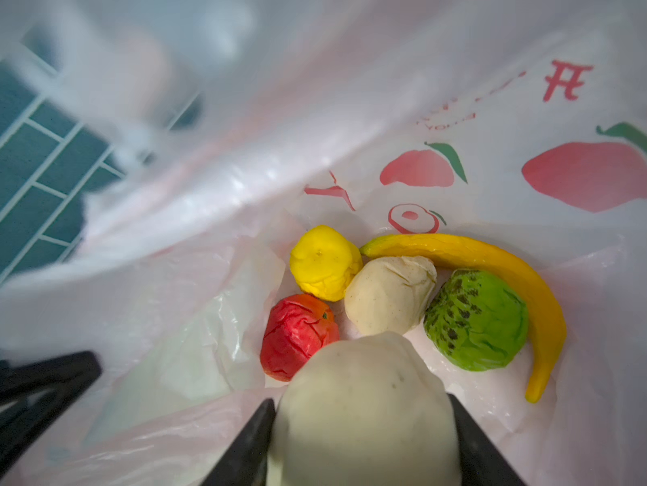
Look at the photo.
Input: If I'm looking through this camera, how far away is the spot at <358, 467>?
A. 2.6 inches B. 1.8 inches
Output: A
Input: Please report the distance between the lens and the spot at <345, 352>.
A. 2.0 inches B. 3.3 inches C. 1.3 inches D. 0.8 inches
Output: B
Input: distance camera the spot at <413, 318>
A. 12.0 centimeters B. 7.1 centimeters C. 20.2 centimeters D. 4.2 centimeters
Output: C
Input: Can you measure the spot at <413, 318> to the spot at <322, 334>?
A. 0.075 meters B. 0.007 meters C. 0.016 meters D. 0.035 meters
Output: A
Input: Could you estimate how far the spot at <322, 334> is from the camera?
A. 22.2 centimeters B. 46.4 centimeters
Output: A
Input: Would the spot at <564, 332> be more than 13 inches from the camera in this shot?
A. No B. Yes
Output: A
